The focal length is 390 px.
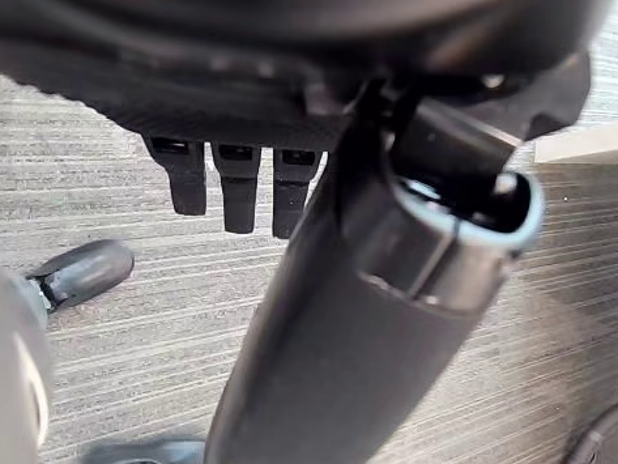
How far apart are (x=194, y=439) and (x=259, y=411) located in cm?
64.2

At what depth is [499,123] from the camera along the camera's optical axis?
0.180 feet

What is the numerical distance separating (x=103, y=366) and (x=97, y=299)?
0.324 ft

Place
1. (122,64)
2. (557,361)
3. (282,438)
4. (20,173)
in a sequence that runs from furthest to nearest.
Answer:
(557,361) → (20,173) → (282,438) → (122,64)

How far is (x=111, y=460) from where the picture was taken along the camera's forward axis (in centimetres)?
56.7

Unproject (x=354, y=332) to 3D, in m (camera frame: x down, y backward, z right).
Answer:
(0.016, -0.062, 0.007)

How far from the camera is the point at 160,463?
0.586 m

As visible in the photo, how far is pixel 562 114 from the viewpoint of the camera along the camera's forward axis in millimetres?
60

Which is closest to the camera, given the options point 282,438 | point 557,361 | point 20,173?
point 282,438

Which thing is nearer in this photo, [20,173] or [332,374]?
[332,374]

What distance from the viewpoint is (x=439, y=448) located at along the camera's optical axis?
2.649ft

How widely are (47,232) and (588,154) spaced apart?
1015 millimetres

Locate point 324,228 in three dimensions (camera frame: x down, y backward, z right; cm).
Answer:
(-0.1, -6.2, 0.2)

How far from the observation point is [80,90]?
6.3cm

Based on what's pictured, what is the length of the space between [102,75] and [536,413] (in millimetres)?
1092

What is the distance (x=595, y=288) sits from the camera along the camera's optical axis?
38.09 inches

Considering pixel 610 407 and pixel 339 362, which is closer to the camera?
pixel 339 362

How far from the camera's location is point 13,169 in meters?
0.536

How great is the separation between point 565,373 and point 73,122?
43.64 inches

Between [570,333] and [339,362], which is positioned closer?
[339,362]

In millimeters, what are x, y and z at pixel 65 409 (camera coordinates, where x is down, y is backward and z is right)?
(252, -562, -345)

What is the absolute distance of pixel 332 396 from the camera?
0.068 meters

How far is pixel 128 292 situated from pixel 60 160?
20.6cm
